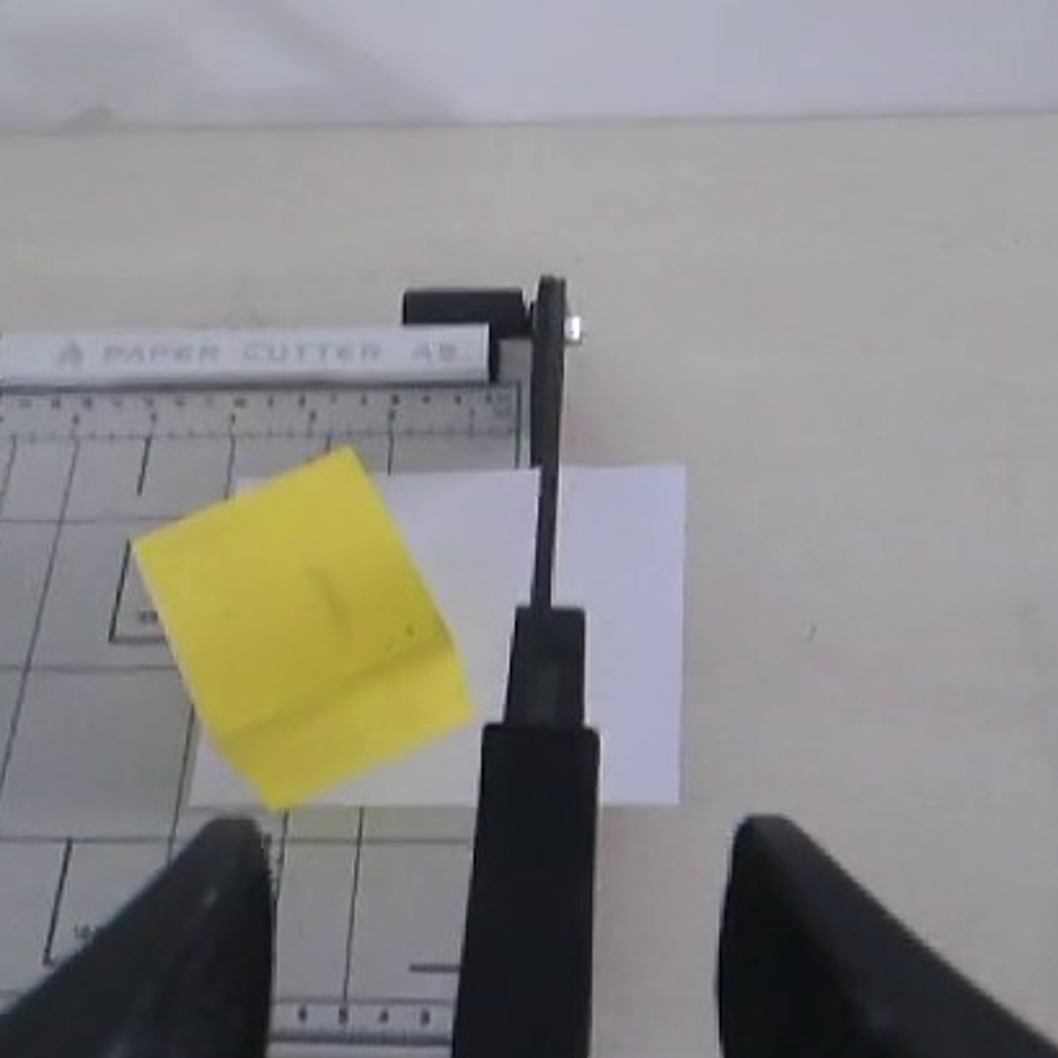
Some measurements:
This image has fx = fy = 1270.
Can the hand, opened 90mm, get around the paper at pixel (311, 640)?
yes
